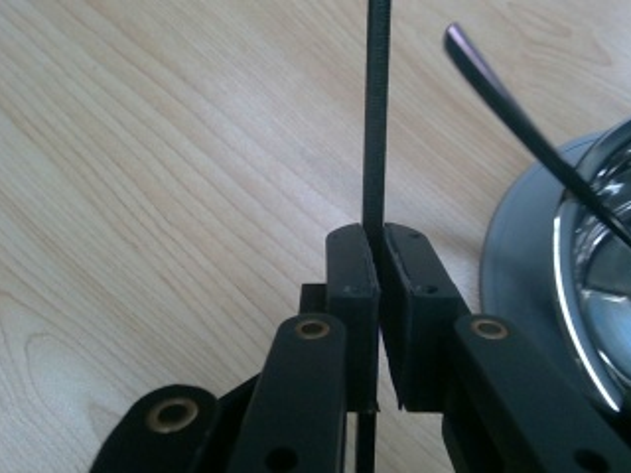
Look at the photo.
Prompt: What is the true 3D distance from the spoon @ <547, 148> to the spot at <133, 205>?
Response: 17.5 centimeters

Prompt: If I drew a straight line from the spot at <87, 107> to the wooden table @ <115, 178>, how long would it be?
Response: 4.6 centimeters

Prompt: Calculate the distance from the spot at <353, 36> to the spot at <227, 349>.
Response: 16.9 centimeters

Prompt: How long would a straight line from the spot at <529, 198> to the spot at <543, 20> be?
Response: 10.6 centimeters

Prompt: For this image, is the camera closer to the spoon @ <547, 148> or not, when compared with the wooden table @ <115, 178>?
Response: yes

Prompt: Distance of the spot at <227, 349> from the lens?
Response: 18.1 centimeters

